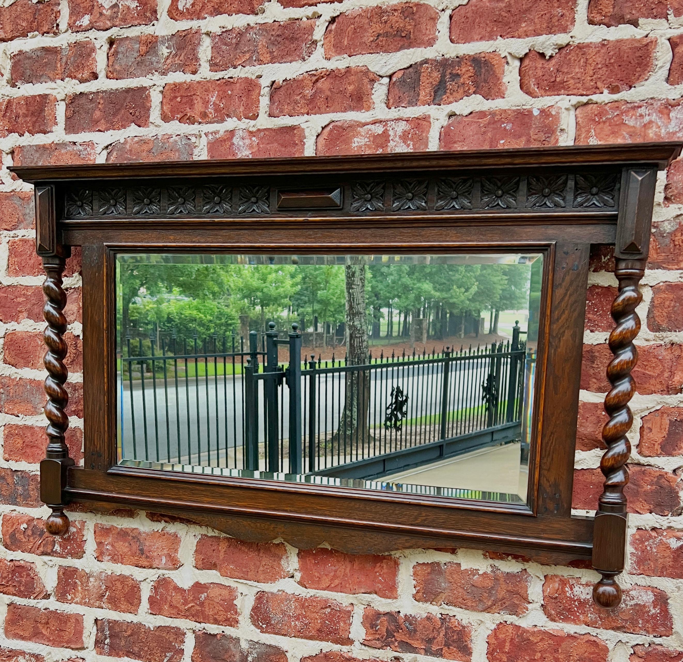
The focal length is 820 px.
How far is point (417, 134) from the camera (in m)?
1.286
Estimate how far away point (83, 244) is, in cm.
139.2
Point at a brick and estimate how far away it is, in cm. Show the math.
Location: (589, 68)
Endpoints: (520, 78), (653, 58)
Apparent size = sqrt((653 - 520)^2 + (78 - 58)^2) = 134 px
True size: about 19.9 cm
Depth = focal length * true size / apparent size = 820 * 19.9 / 134 = 121.8 cm
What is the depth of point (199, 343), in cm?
137.7
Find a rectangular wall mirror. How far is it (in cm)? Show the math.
Location: (331, 368)
Endpoints: (116, 358), (533, 379)
Apparent size = sqrt((533 - 116)^2 + (379 - 358)^2) = 418 px
True size: about 67.8 cm
Depth = focal length * true size / apparent size = 820 * 67.8 / 418 = 133.0 cm
